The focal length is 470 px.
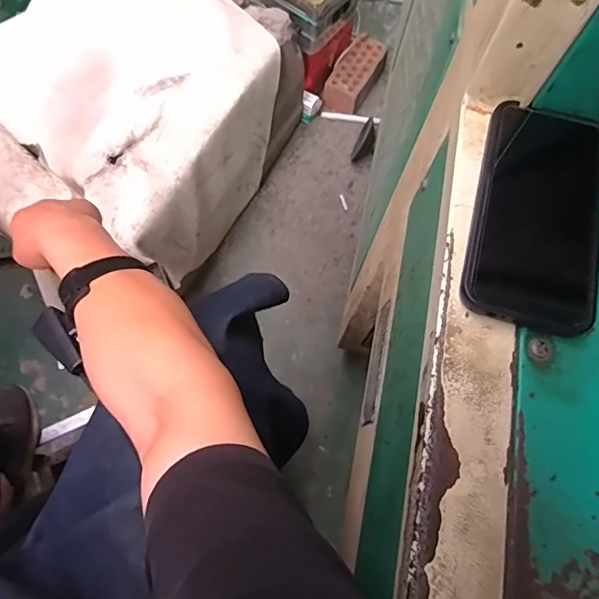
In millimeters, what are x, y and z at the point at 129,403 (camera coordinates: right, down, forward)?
(-122, 75, 336)

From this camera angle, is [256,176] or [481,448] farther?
[256,176]

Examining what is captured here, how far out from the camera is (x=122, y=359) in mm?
342

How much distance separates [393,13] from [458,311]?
1690 mm

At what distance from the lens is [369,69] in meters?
1.43

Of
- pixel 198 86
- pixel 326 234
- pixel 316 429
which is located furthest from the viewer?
pixel 326 234

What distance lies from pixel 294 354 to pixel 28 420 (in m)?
0.61

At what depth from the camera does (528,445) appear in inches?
10.66

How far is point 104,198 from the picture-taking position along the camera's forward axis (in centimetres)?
91.0

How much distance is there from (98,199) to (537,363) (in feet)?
2.80

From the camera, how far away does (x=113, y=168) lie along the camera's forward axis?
931 mm

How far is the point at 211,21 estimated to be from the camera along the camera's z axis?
1115 mm

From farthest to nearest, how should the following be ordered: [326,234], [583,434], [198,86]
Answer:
[326,234] > [198,86] > [583,434]

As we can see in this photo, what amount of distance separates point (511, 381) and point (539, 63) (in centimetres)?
21.6

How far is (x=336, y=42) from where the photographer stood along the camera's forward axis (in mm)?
1395

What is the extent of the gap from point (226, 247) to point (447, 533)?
1086mm

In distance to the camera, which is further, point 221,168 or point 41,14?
point 41,14

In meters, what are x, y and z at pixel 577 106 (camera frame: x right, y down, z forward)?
(0.198, -0.137, 0.332)

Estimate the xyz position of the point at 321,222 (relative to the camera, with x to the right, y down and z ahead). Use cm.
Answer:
(6.4, -21.9, 132.3)

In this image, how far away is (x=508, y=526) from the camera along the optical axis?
0.848ft

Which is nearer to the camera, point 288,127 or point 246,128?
point 246,128

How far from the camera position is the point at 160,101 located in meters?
1.00

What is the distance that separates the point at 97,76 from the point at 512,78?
1073 mm
